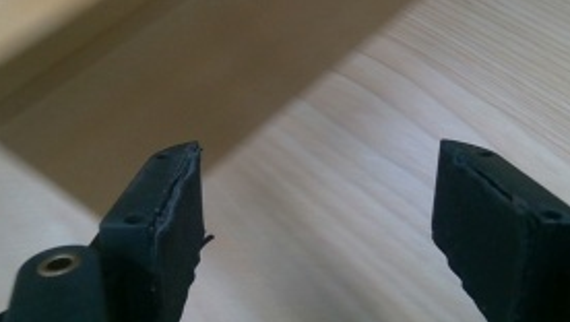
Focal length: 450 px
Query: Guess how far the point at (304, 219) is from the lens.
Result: From the viewpoint of this photo, the point at (304, 219) is 15.2 centimetres away.
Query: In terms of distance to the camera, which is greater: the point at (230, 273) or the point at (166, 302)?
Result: Comparing the point at (166, 302) and the point at (230, 273), the more distant object is the point at (230, 273).
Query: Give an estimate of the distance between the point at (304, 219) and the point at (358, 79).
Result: Measured point to point, the point at (304, 219) and the point at (358, 79) are 6.1 centimetres apart.
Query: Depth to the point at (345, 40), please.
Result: The depth of the point at (345, 40) is 16.9 centimetres.
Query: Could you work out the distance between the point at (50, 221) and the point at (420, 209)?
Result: A straight line from the point at (50, 221) to the point at (420, 209) would be 12.9 centimetres long.
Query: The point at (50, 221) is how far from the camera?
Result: Measured from the camera, the point at (50, 221) is 16.0 centimetres away.
